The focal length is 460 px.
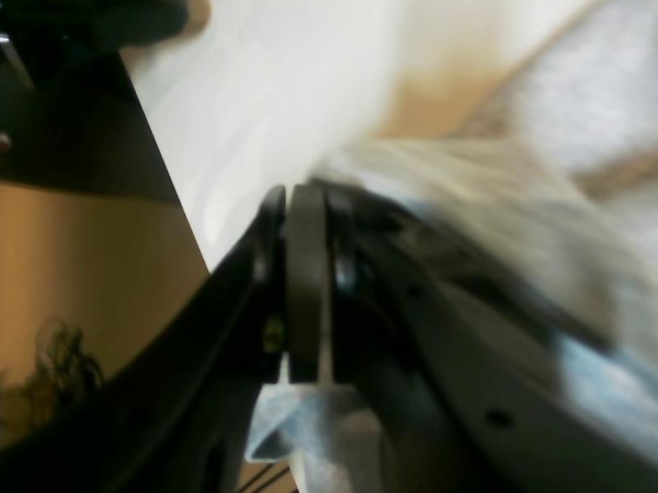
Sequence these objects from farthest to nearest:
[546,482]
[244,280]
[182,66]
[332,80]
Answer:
[182,66], [332,80], [244,280], [546,482]

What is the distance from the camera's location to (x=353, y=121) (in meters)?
0.211

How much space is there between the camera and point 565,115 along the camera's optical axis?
6.05 inches

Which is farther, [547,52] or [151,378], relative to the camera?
[547,52]

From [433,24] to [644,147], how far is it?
9.3cm

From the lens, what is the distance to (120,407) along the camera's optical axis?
0.057 m

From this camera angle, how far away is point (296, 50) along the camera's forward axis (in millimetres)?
236

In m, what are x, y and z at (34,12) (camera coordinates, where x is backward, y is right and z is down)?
(-0.229, -0.150, -0.119)

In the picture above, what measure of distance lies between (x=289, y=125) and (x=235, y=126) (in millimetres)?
45

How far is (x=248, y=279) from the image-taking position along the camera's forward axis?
85 millimetres

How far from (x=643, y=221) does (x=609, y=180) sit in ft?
0.062

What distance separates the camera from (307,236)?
0.095m

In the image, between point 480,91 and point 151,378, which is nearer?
point 151,378

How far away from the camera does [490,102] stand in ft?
0.557

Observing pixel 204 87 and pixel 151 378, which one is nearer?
pixel 151 378

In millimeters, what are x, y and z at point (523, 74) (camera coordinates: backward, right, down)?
(-162, 68, -60)

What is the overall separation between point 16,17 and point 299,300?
240mm

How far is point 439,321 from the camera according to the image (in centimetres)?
7.5

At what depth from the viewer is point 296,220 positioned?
0.324ft

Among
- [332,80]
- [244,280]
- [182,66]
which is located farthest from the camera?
[182,66]

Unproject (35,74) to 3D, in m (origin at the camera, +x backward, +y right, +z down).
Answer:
(-0.253, -0.165, -0.097)

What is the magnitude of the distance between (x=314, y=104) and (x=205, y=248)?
0.367ft

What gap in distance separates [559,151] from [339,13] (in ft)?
0.407
